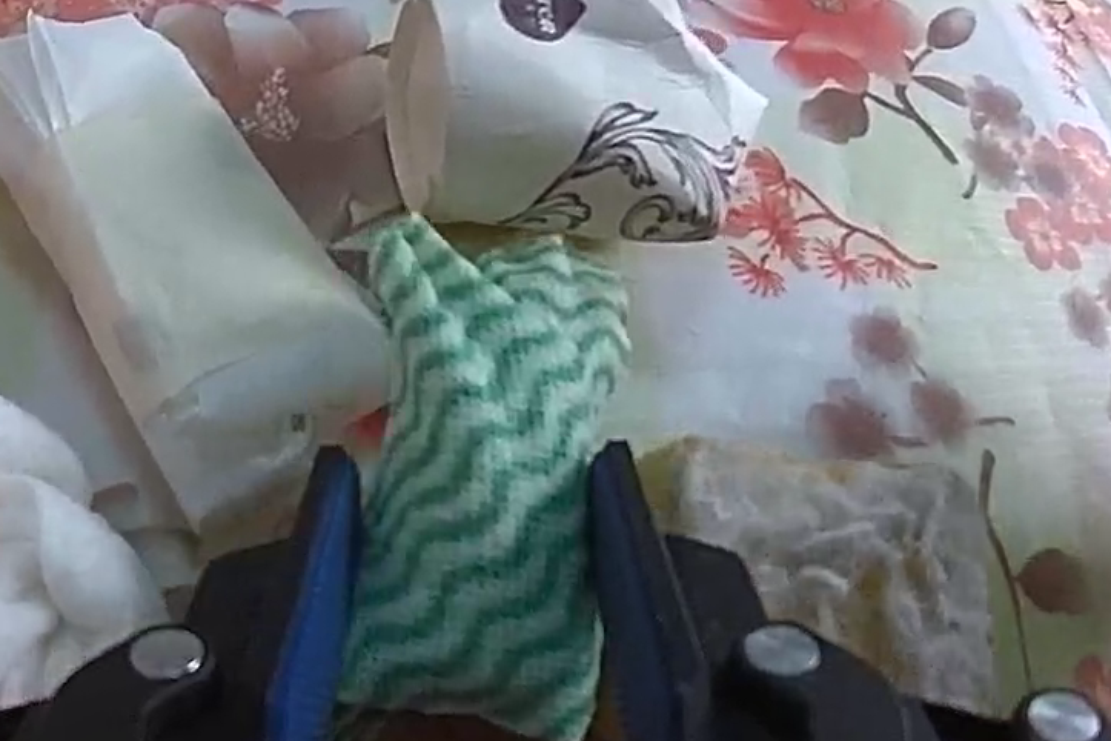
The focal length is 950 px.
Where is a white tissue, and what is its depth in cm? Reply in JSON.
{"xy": [235, 337], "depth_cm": 14.2}
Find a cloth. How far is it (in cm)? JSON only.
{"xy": [475, 615], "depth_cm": 10.8}
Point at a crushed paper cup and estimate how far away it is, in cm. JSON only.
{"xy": [552, 94], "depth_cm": 15.1}
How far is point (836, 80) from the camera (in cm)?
24.0
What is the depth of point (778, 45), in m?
0.243
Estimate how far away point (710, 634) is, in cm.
8.2
